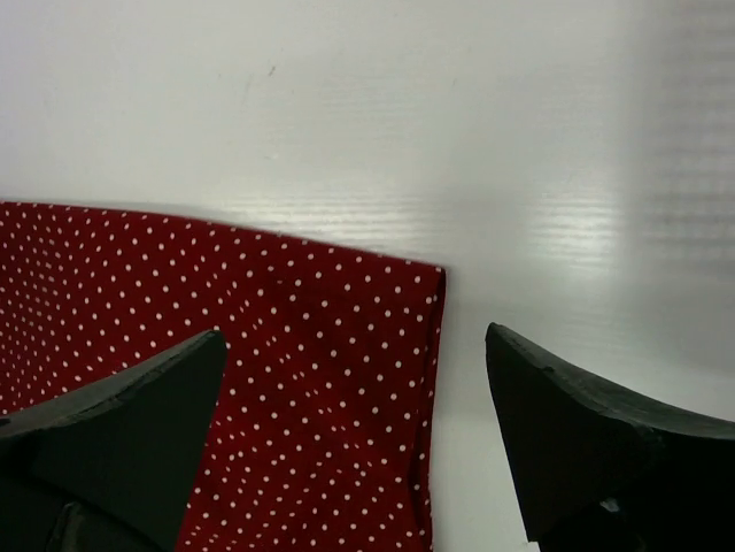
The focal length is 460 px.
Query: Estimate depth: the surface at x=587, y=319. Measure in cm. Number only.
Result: 23.3
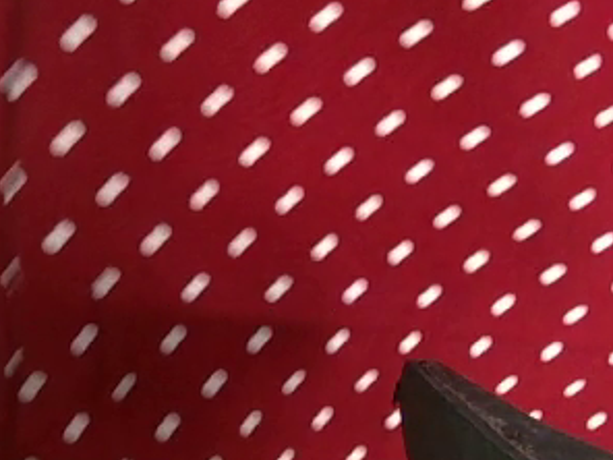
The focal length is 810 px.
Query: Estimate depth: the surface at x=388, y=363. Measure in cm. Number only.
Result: 17.6
